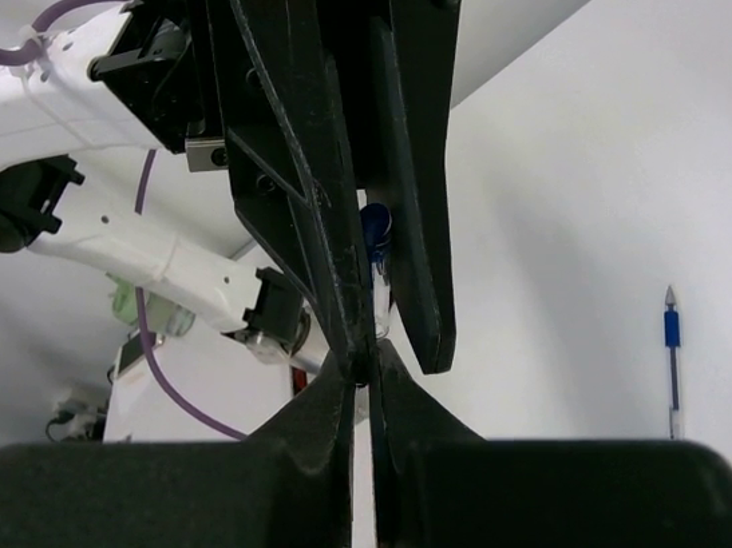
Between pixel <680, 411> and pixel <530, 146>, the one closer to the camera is pixel <680, 411>.
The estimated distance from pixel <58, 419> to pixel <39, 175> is 1.005 m.
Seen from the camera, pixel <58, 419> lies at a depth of 1.205 m.
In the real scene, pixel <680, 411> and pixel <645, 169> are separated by 0.231 m, point to point.
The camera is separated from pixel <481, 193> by 0.622 m.
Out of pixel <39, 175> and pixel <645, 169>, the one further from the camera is pixel <645, 169>.
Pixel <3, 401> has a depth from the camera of 1.214 m.
